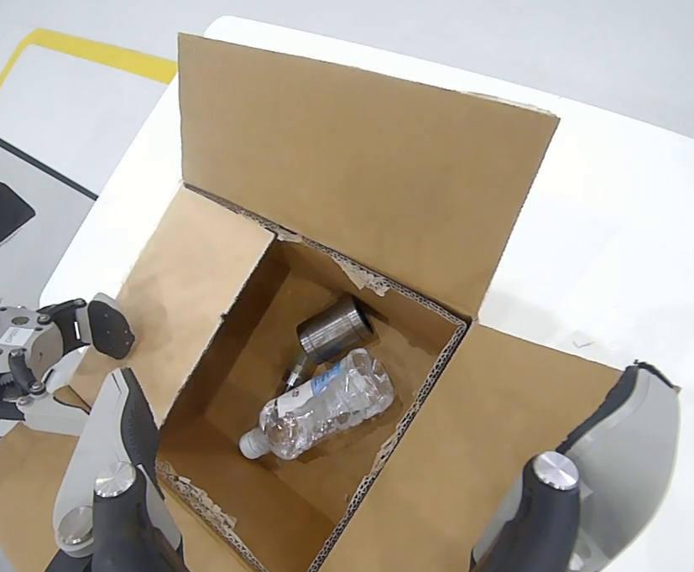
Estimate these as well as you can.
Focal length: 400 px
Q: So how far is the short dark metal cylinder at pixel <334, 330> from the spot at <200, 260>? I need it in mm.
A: The distance is about 153 millimetres.
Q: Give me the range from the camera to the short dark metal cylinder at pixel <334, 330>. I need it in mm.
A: Its depth is about 427 millimetres.
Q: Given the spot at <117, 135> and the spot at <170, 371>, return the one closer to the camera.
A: The spot at <170, 371>, I think.
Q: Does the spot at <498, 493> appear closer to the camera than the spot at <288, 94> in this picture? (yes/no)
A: Yes.
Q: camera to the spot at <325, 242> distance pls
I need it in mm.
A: Somewhere near 325 millimetres.
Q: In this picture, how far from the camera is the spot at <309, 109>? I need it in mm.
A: About 289 millimetres.
